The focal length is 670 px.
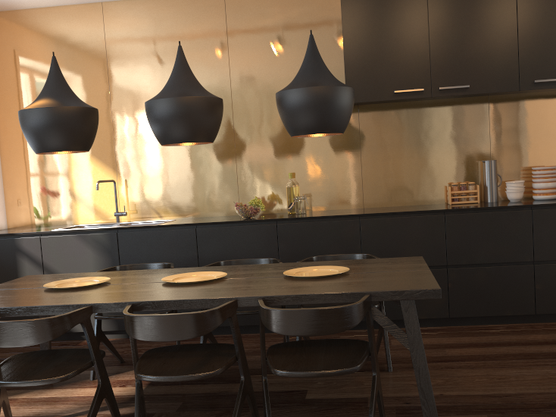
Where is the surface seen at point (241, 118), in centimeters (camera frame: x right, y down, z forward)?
(-31, -77, 579)

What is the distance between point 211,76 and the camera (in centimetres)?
580

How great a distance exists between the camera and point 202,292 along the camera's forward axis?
3238mm

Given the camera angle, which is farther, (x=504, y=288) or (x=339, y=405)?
(x=504, y=288)

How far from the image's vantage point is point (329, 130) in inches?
133

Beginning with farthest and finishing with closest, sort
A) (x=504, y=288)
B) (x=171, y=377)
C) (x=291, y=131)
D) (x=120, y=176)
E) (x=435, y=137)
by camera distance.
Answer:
(x=120, y=176) → (x=435, y=137) → (x=504, y=288) → (x=291, y=131) → (x=171, y=377)

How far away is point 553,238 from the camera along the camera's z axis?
15.8 ft

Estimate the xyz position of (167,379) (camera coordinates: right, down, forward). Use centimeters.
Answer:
(-48, 73, 287)

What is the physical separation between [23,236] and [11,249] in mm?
136

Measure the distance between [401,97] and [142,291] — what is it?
8.85 ft

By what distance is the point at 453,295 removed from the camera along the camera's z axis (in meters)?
4.93

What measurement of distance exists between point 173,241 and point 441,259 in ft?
6.71

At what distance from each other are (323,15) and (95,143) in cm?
226

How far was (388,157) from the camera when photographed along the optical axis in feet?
18.5

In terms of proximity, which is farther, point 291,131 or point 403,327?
point 403,327

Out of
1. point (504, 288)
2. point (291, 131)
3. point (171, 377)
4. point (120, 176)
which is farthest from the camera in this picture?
point (120, 176)

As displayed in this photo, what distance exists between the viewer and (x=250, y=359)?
4.46 metres

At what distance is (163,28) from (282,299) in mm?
3568

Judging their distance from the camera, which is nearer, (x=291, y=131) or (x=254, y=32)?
(x=291, y=131)

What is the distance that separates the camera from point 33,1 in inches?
228

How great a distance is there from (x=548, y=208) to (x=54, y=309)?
348 cm

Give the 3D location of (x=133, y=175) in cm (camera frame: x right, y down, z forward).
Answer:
(-126, -29, 595)

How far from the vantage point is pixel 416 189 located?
5616 mm
